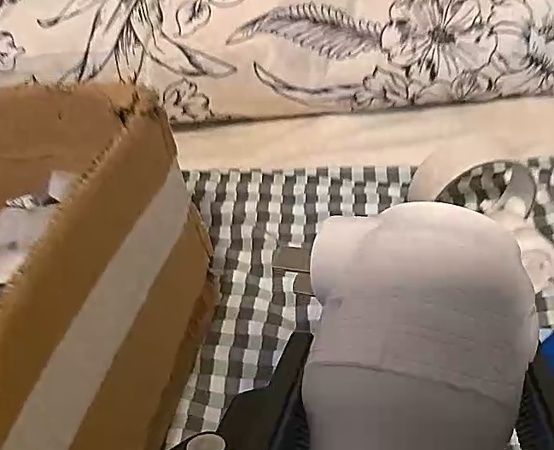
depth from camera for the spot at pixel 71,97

About 10.4 inches

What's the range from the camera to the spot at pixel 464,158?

About 11.6 inches

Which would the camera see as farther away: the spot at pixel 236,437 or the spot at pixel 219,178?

The spot at pixel 219,178

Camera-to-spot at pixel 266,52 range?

About 17.4 inches

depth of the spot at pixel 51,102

About 10.7 inches

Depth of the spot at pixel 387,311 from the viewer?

About 3.5 inches

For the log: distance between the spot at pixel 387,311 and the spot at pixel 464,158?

About 9.1 inches

